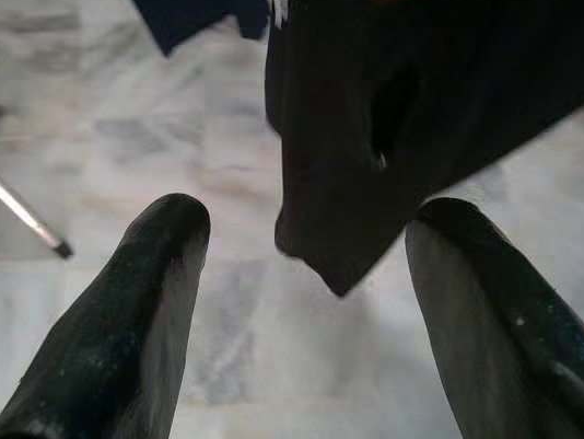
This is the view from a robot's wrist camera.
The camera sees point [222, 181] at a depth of 87.2 centimeters.
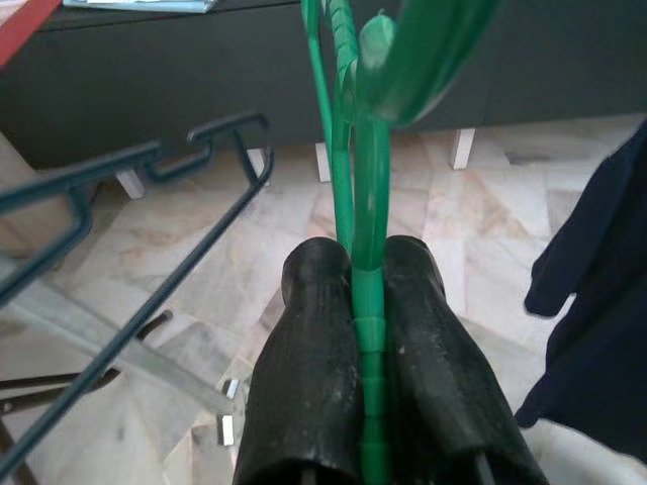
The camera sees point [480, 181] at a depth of 115.8 centimeters.
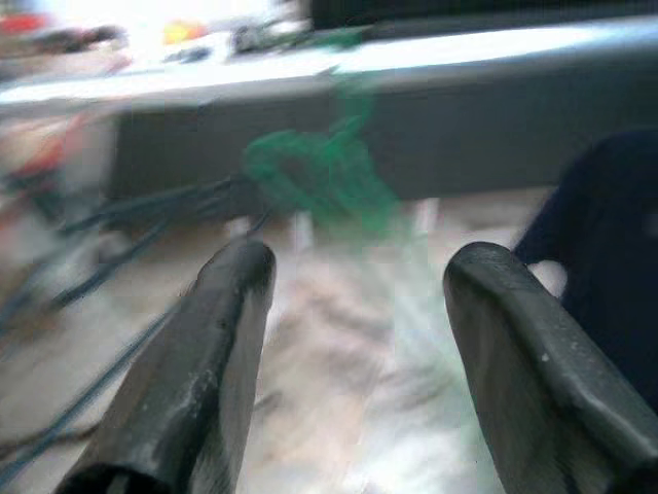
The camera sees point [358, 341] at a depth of 102.7 centimeters.
